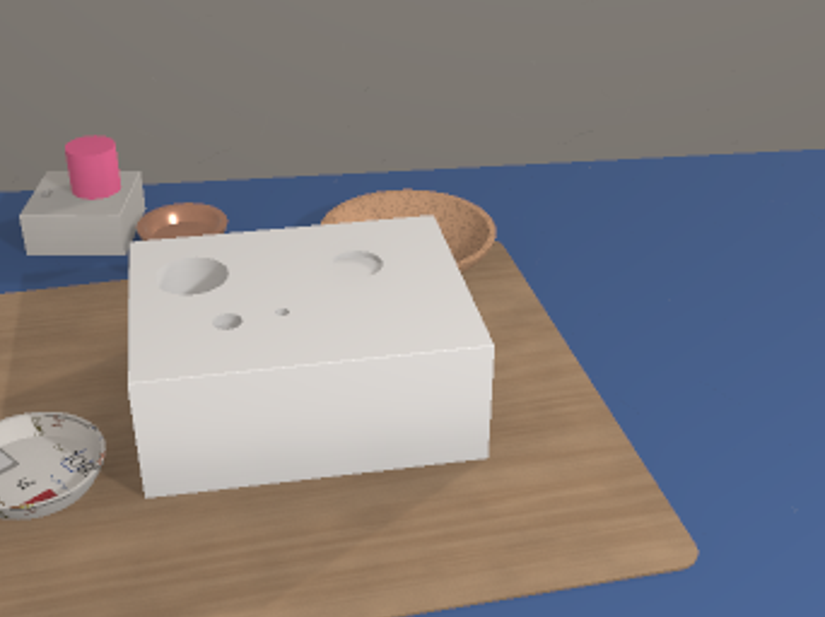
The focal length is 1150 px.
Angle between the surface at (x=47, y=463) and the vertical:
90 deg
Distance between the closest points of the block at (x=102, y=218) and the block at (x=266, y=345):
4.6 inches
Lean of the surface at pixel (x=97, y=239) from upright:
0 deg
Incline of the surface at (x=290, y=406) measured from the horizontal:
90 deg
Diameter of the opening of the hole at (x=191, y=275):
1.6 inches
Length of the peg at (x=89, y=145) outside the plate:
1.3 inches
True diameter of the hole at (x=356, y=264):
1.1 inches
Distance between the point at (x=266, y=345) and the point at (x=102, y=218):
10.1 inches
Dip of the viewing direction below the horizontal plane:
32 deg
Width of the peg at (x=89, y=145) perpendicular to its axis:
1.3 inches
